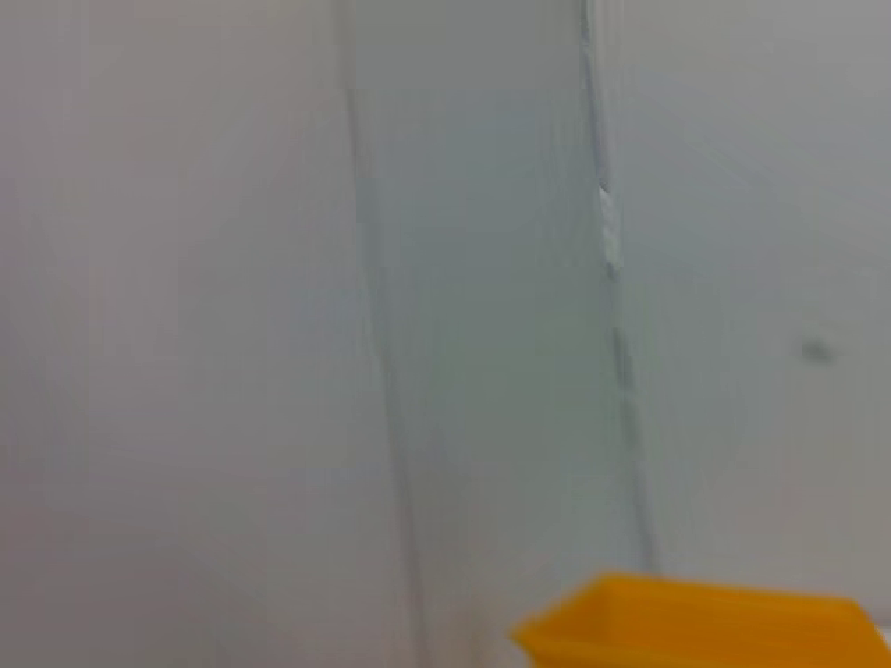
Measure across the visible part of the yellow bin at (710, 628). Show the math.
Actual size ~ 22.2 cm
Opposite edges: (525, 621), (870, 621)
Size in pixels = 870 - 525 = 345 px
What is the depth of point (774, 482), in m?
0.885
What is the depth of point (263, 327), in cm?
55.0
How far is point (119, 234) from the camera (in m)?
0.474
